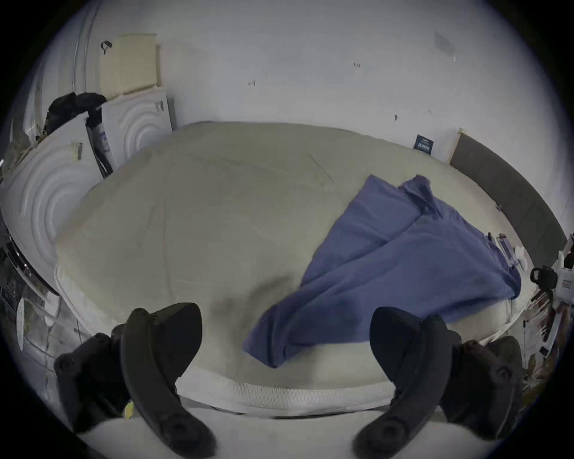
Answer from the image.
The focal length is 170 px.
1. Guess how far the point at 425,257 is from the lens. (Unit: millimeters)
241 mm.
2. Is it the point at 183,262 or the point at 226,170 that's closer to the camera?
The point at 183,262.
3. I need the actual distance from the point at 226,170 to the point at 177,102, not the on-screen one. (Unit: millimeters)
1133 mm.
